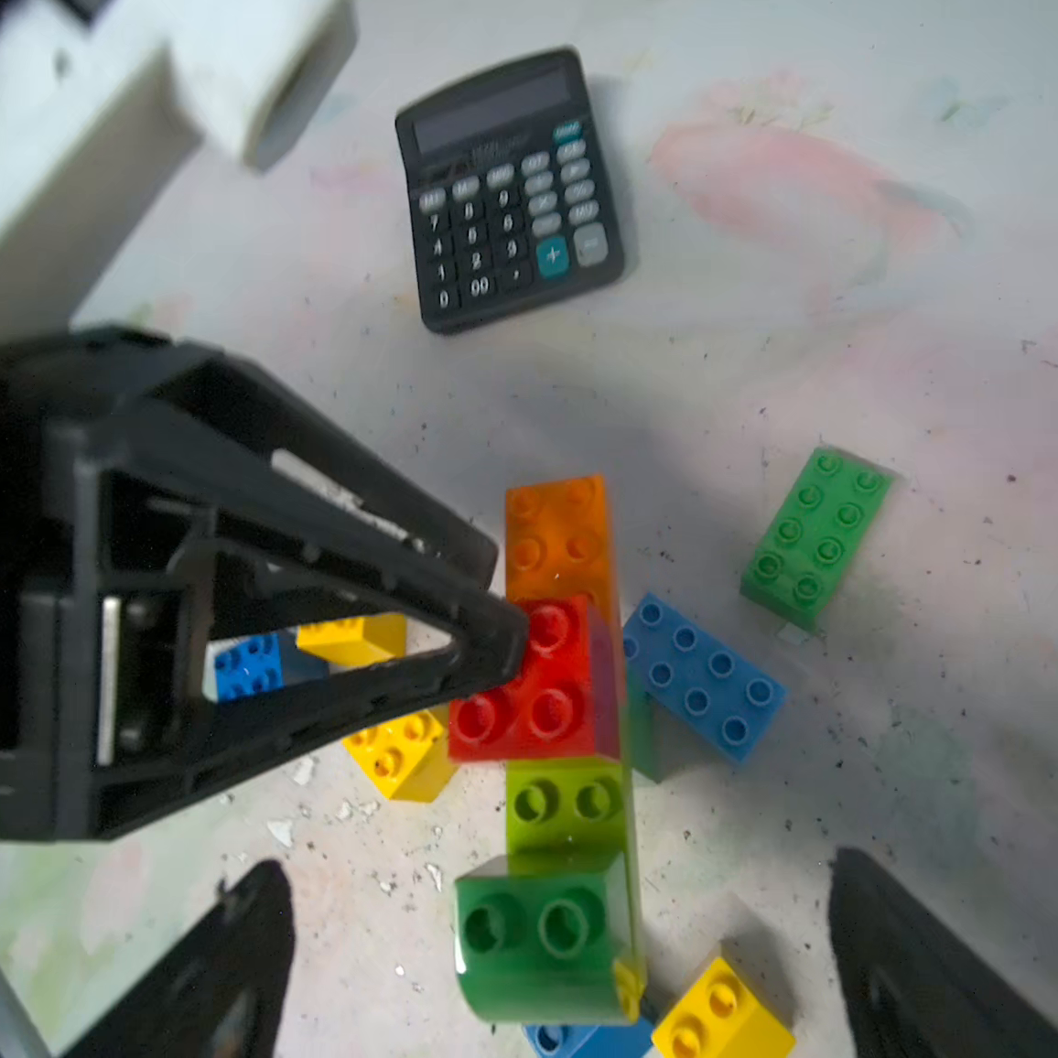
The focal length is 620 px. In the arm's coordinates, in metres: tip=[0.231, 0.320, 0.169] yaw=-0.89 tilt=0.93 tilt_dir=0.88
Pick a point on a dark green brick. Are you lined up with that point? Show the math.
Dark green brick: at (541, 929)
Spot straight below the gripper: (586, 874)
Offset right in the picture ≈ -0.008 m
Offset up in the picture ≈ -0.008 m
Picture right, in the arm's axes = (cos(yaw), sin(yaw)) = (cos(-0.89), sin(-0.89)) = (0.629, -0.777)
Picture up, in the arm's axes = (-sin(yaw), cos(yaw)) = (0.777, 0.629)
Move = offset right * picture right + offset up * picture up = -0.008 * (0.629, -0.777) + (-0.008) * (0.777, 0.629) = (-0.011, 0.001) m
Target = tip + move = (0.231, 0.320) + (-0.011, 0.001) = (0.220, 0.321) m
Distance to move = sqrt((-0.011)^2 + 0.001^2) = 0.011 m
Lined up (within 0.02 m)? 0.011 < 0.02, so yes
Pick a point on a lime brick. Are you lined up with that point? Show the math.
Lime brick: at (566, 802)
Spot straight below the gripper: (586, 874)
Offset right in the picture ≈ -0.010 m
Offset up in the picture ≈ 0.015 m
Picture right, in the arm's axes = (cos(yaw), sin(yaw)) = (cos(-0.89), sin(-0.89)) = (0.629, -0.777)
Picture up, in the arm's axes = (-sin(yaw), cos(yaw)) = (0.777, 0.629)
Move = offset right * picture right + offset up * picture up = -0.010 * (0.629, -0.777) + 0.015 * (0.777, 0.629) = (0.005, 0.017) m
Target = tip + move = (0.231, 0.320) + (0.005, 0.017) = (0.236, 0.337) m
Distance to move = sqrt(0.005^2 + 0.017^2) = 0.018 m
Lined up (within 0.02 m)? 0.018 < 0.02, so yes
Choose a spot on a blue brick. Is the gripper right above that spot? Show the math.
Blue brick: at (702, 679)
Spot straight below the gripper: (586, 874)
Offset right in the picture ≈ 0.024 m
Offset up in the picture ≈ 0.059 m
Picture right, in the arm's axes = (cos(yaw), sin(yaw)) = (cos(-0.89), sin(-0.89)) = (0.629, -0.777)
Picture up, in the arm's axes = (-sin(yaw), cos(yaw)) = (0.777, 0.629)
Move = offset right * picture right + offset up * picture up = 0.024 * (0.629, -0.777) + 0.059 * (0.777, 0.629) = (0.061, 0.018) m
Target = tip + move = (0.231, 0.320) + (0.061, 0.018) = (0.292, 0.338) m
Distance to move = sqrt(0.061^2 + 0.018^2) = 0.064 m
Lined up (within 0.02 m)? 0.064 >= 0.02, so no
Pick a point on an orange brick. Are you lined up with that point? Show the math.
Orange brick: at (554, 535)
Spot straight below the gripper: (586, 874)
Offset right in the picture ≈ -0.010 m
Offset up in the picture ≈ 0.076 m
Picture right, in the arm's axes = (cos(yaw), sin(yaw)) = (cos(-0.89), sin(-0.89)) = (0.629, -0.777)
Picture up, in the arm's axes = (-sin(yaw), cos(yaw)) = (0.777, 0.629)
Move = offset right * picture right + offset up * picture up = -0.010 * (0.629, -0.777) + 0.076 * (0.777, 0.629) = (0.053, 0.056) m
Target = tip + move = (0.231, 0.320) + (0.053, 0.056) = (0.284, 0.376) m
Distance to move = sqrt(0.053^2 + 0.056^2) = 0.077 m
Lined up (within 0.02 m)? 0.077 >= 0.02, so no
